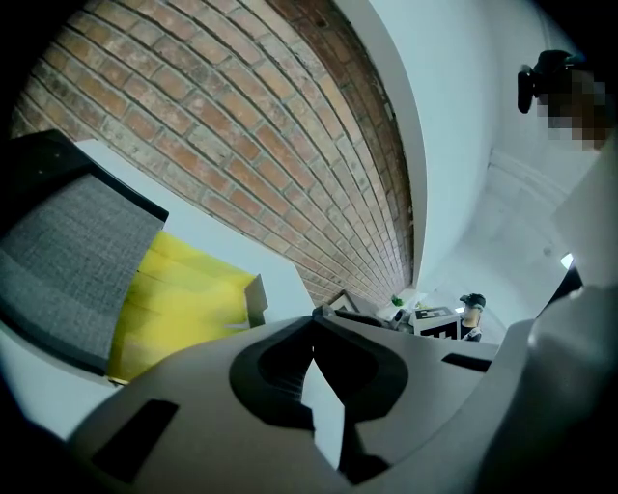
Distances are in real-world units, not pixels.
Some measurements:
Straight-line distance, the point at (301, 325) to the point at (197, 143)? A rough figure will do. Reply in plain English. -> The distance of the point at (301, 325) from the point at (197, 143) is about 42 cm.
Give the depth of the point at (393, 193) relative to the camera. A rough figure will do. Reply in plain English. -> The camera depth at the point at (393, 193) is 64 cm.
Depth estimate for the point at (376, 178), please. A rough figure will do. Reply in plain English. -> Relative to the camera, the point at (376, 178) sits at a depth of 54 cm.
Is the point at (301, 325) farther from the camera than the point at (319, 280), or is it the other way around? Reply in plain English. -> Of the point at (301, 325) and the point at (319, 280), the one sitting further away is the point at (319, 280).
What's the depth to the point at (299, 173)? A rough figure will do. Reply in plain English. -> The point at (299, 173) lies at roughly 41 cm from the camera.
